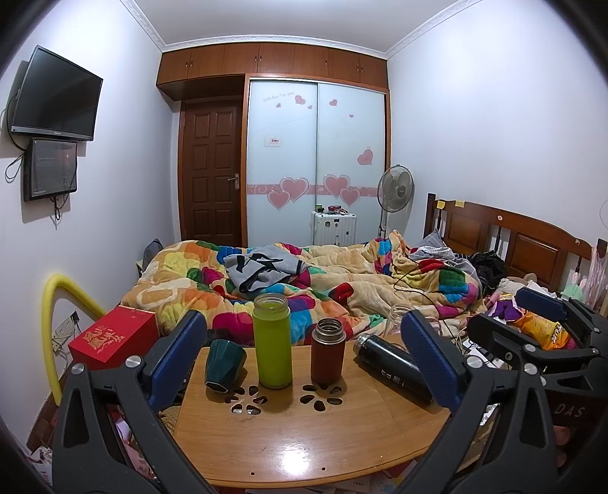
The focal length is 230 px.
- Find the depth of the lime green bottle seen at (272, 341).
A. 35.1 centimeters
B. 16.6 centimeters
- A
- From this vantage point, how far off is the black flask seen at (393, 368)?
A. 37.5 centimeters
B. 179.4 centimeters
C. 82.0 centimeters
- A
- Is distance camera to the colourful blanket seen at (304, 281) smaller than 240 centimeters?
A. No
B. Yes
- B
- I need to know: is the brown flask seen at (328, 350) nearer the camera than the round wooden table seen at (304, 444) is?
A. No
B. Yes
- A
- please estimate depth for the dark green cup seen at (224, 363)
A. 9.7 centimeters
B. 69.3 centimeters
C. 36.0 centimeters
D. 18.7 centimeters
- C
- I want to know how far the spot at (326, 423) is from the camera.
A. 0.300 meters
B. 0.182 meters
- A
